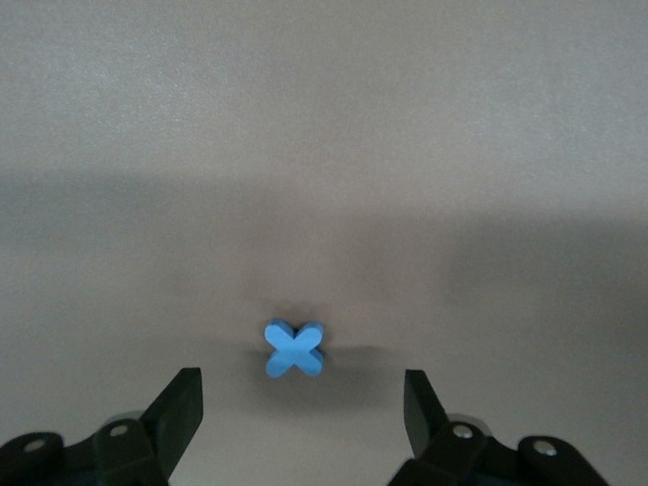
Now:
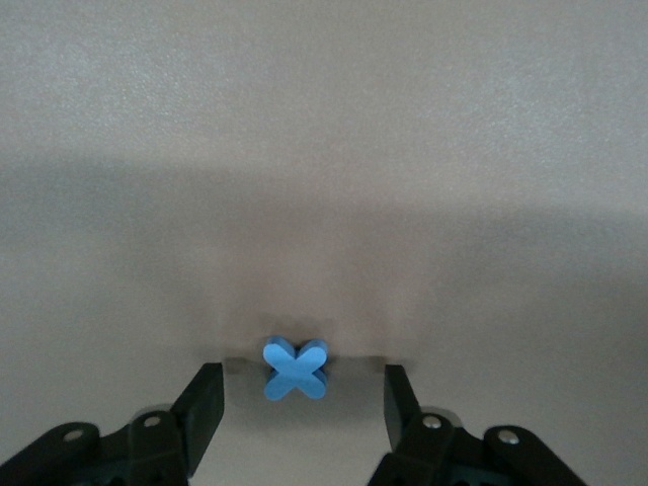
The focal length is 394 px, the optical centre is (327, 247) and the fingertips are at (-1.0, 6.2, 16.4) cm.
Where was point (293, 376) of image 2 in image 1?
[292, 354]
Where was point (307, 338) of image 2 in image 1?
[304, 320]
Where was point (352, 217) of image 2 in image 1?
[344, 209]
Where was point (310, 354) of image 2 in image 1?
[307, 335]
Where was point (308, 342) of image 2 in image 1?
[305, 324]
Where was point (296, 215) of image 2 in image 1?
[292, 208]
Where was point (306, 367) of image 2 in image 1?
[303, 346]
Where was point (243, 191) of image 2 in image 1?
[245, 187]
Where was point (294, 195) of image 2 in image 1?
[290, 191]
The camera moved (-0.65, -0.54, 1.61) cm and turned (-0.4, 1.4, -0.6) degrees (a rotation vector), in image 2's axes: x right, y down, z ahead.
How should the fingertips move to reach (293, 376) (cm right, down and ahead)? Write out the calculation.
Match in image 1: (292, 354)
Lens distortion: small
Corrected for the turn = (292, 354) rotated by (0.4, -1.4, 0.6) degrees = (281, 351)
Shift in y = 351 - 376 = -25 px
Pixels from centre = 351 - 247 = 104 px
Depth = (focal length · move down - pixels from centre · move ahead) / shift = (394 · (-0.54) - 104 · 1.61) / (-25) = (-212.76 - 167.44) / (-25) = -380.2 / (-25) = 15.2 cm
Right of the camera = (x - centre x) · depth / focal length = (293 - 327) · 15.2 / 394 = -1.3 cm
Down from the camera = (y - centre y) · depth / focal length = (376 - 247) · 15.2 / 394 = 5.0 cm
From the fingertips = (right, down, depth) - fingertips = (-1.3, 5.0, 15.2) - (-1.0, 6.2, 16.4) = (-0.3, -1.2, -1.2) cm
Between the fingers? maybe
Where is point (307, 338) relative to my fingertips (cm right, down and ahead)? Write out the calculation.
Match in image 1: (304, 320)
Lens distortion: small
Corrected for the turn = (304, 320) rotated by (0.4, -1.4, 0.6) degrees = (294, 317)
Shift in y = 317 - 338 = -21 px
Pixels from centre = 317 - 247 = 70 px
Depth = (focal length · move down - pixels from centre · move ahead) / shift = (394 · (-0.54) - 70 · 1.61) / (-21) = (-212.76 - 112.7) / (-21) = -325.46 / (-21) = 15.5 cm
Right of the camera = (x - centre x) · depth / focal length = (307 - 327) · 15.5 / 394 = -0.8 cm
Down from the camera = (y - centre y) · depth / focal length = (338 - 247) · 15.5 / 394 = 3.6 cm
From the fingertips = (right, down, depth) - fingertips = (-0.8, 3.6, 15.5) - (-1.0, 6.2, 16.4) = (0.2, -2.6, -0.9) cm
Between the fingers? no
